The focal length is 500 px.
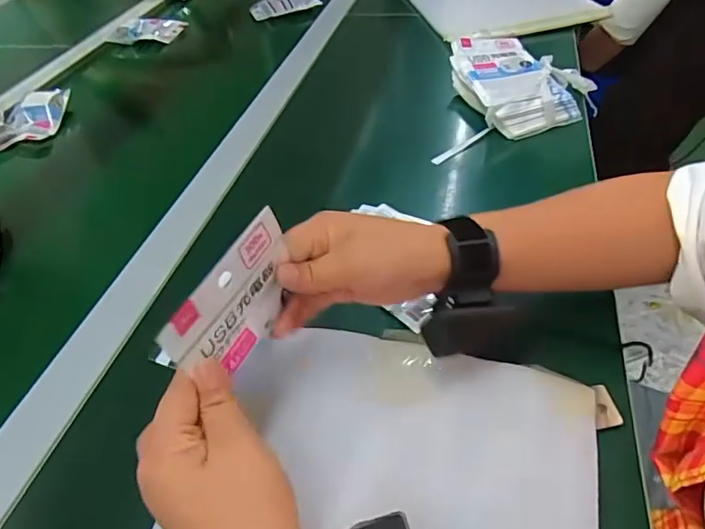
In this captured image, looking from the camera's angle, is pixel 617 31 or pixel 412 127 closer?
pixel 617 31

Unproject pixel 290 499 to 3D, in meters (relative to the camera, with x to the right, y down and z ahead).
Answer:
(-0.030, 0.114, 0.244)

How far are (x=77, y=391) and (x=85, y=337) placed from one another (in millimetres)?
54

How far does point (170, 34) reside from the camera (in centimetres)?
97.3

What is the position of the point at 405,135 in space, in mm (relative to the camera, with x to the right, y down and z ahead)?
(141, -342, 1326)

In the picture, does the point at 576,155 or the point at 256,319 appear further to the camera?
the point at 576,155

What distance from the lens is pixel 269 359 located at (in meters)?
0.368

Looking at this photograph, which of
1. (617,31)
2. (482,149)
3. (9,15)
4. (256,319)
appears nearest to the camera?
(256,319)

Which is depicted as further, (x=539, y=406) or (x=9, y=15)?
(x=9, y=15)

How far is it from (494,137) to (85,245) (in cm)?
76.2

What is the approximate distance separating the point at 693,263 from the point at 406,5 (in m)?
0.831

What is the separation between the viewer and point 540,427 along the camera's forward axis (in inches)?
13.67

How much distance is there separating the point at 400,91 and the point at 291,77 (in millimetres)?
298

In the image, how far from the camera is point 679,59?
938 millimetres

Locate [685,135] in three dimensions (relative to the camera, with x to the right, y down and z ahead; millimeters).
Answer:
(684, -265, 1030)

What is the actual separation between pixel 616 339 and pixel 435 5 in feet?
3.160

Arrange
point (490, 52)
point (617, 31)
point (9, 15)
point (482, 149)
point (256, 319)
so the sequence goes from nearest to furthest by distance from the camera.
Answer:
point (256, 319), point (482, 149), point (490, 52), point (617, 31), point (9, 15)

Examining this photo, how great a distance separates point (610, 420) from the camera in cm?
34.7

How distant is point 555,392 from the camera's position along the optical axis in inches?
14.05

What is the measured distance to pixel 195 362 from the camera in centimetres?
27.2

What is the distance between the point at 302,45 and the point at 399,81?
0.906ft

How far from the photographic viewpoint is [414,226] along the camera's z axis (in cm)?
34.3

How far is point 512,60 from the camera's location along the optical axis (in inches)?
26.50
